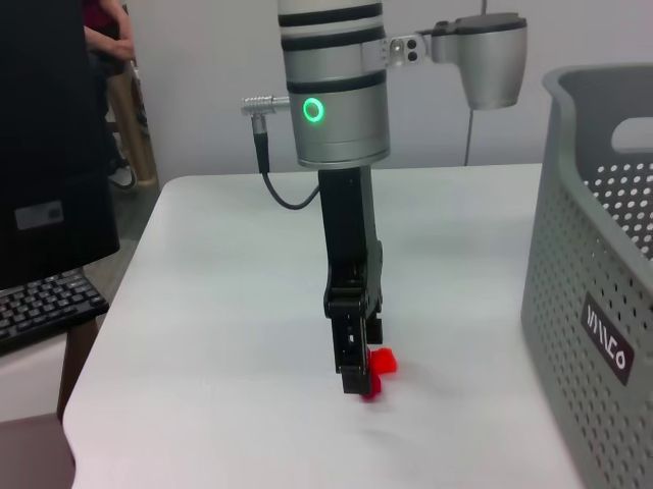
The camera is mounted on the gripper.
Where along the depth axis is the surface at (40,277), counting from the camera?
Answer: 30.5 in
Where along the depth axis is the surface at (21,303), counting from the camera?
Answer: 33.7 in
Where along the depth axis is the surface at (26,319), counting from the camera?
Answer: 32.4 in
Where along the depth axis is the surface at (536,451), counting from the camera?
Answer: 15.1 in
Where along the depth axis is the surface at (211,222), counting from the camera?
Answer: 25.4 in
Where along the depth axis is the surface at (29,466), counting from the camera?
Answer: 26.1 in
